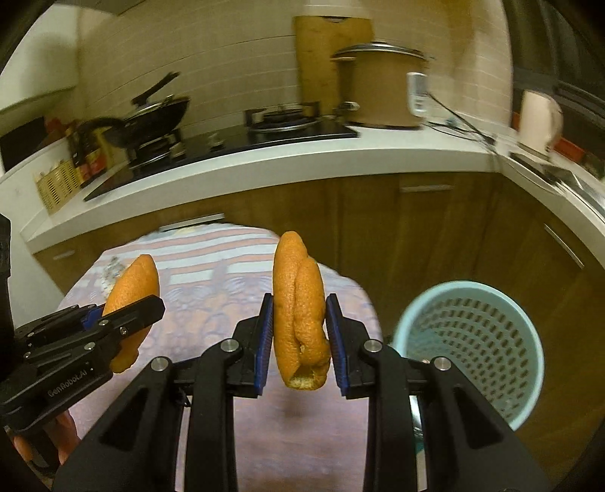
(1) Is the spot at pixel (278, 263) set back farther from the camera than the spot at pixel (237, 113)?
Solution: no
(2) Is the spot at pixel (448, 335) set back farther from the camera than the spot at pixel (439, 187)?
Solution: no
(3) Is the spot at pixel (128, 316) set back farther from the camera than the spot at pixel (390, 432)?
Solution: yes
